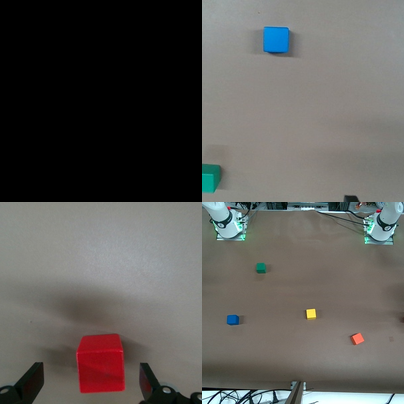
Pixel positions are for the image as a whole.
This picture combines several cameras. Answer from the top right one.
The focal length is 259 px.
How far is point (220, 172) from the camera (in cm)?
64.1
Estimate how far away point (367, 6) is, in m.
0.551
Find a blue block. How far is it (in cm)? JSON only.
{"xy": [276, 39], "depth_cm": 52.0}
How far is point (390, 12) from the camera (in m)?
0.552
